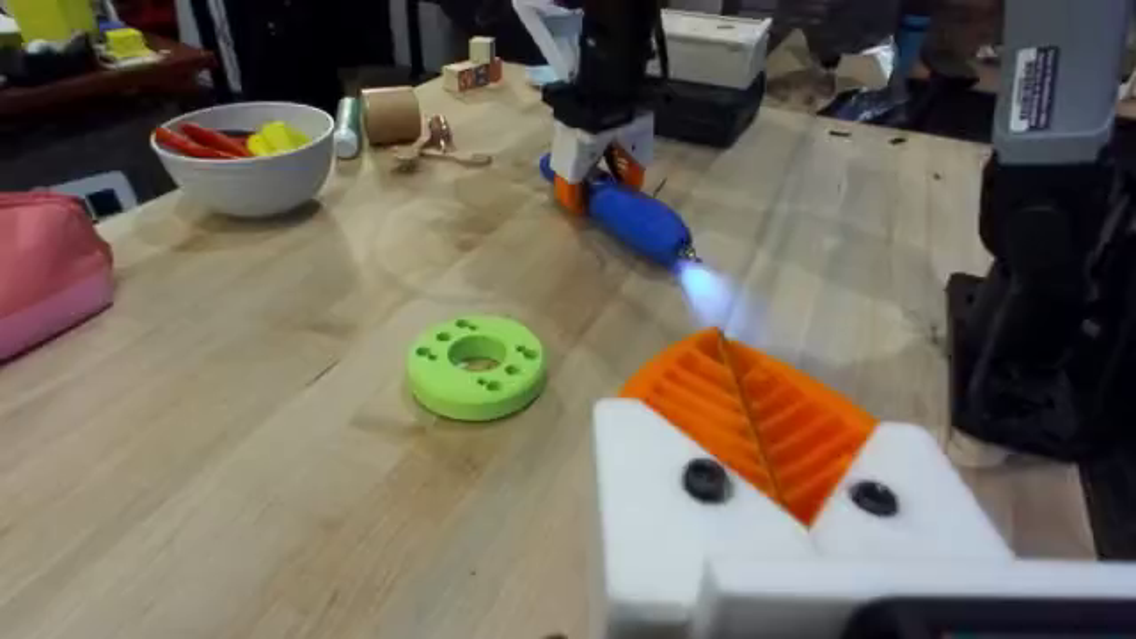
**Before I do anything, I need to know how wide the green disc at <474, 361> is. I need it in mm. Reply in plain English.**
The green disc at <474, 361> is roughly 84 millimeters across.

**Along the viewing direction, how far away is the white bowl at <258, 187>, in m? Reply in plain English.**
Measured from the camera, the white bowl at <258, 187> is 0.548 meters away.

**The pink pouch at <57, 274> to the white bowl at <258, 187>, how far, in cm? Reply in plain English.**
The pink pouch at <57, 274> and the white bowl at <258, 187> sit about 16.0 centimeters from each other.

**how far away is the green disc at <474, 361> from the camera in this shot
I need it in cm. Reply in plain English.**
The green disc at <474, 361> has a depth from the camera of 43.5 centimeters.

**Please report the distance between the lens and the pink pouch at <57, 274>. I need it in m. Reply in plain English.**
In this image, the depth of the pink pouch at <57, 274> is roughly 0.442 meters.

